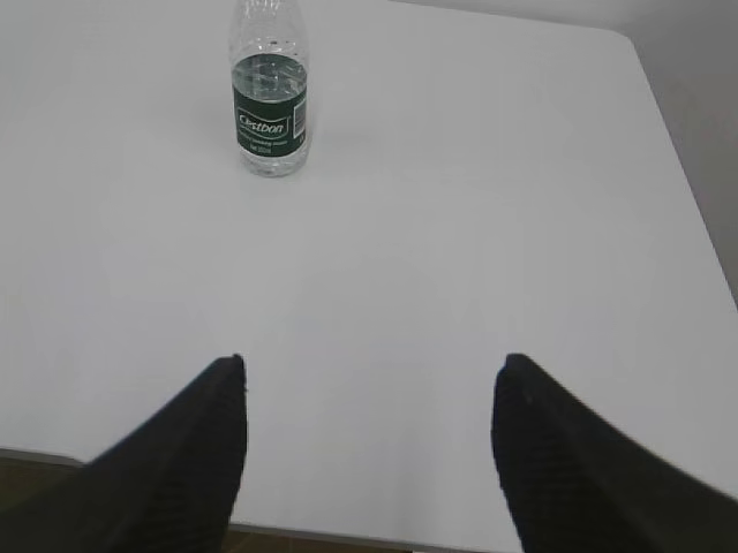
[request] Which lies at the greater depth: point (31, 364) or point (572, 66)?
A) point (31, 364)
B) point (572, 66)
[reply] B
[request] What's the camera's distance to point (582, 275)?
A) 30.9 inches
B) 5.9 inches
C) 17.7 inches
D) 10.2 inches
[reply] C
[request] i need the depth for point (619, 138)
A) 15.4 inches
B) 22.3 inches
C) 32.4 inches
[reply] B
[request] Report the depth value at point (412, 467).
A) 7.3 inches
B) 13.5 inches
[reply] B
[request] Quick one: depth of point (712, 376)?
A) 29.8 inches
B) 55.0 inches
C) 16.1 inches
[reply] C
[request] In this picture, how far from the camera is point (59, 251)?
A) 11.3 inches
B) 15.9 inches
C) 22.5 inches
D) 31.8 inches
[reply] B
